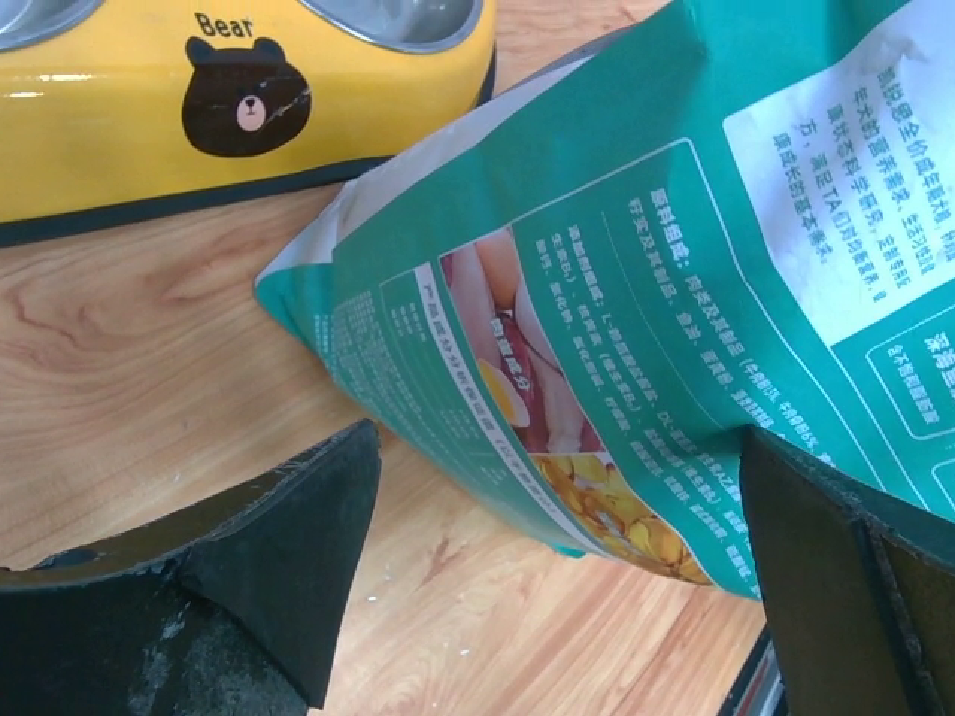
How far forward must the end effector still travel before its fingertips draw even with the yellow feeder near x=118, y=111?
about 0.119 m
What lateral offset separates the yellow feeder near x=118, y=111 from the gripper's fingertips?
left by 0.148 m
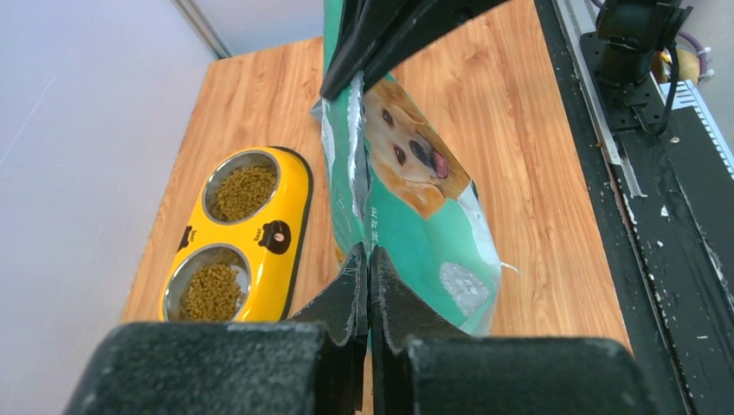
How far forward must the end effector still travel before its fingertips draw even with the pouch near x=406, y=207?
about 0.066 m
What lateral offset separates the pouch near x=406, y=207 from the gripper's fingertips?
right by 0.021 m
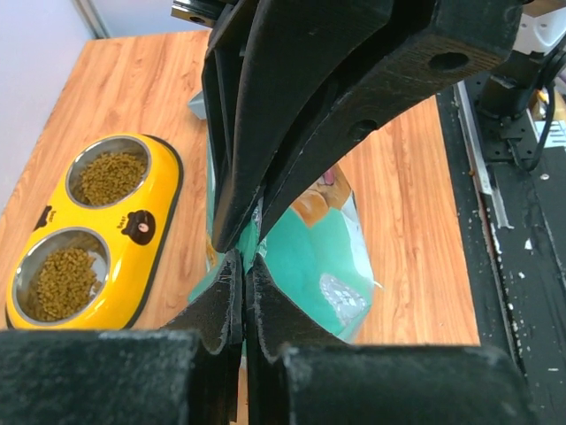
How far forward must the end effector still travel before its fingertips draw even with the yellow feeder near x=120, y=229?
about 0.234 m
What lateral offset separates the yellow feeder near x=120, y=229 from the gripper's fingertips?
left by 0.174 m
